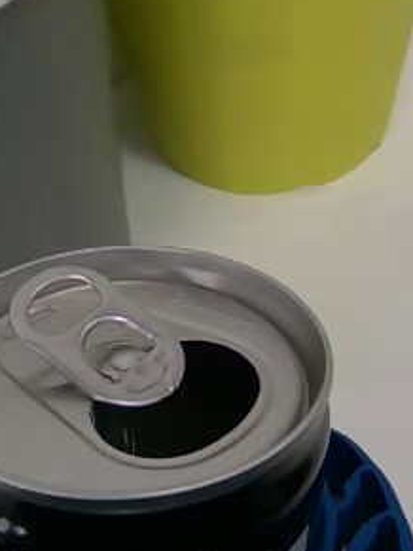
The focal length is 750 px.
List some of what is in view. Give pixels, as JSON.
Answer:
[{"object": "small dark can", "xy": [129, 470]}]

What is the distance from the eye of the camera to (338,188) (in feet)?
1.46

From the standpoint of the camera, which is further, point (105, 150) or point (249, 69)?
point (249, 69)

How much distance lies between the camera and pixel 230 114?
15.30 inches

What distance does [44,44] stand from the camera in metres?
0.23

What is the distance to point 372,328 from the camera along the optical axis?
387mm

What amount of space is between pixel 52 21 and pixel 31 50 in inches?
0.47

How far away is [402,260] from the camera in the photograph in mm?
410

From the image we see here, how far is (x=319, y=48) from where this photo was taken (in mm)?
354

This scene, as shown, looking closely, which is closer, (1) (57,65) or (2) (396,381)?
(1) (57,65)

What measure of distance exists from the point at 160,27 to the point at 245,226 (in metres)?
0.13

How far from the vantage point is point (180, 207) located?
44.7 centimetres

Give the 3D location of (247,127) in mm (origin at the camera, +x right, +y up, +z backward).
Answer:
(22, 79, -396)

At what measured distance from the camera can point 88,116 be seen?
277mm

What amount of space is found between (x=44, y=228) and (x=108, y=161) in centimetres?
4.9

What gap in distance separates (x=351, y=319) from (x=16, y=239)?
0.19m

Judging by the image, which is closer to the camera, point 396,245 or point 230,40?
point 230,40

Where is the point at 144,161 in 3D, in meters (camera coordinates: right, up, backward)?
(-0.040, 0.073, -0.473)
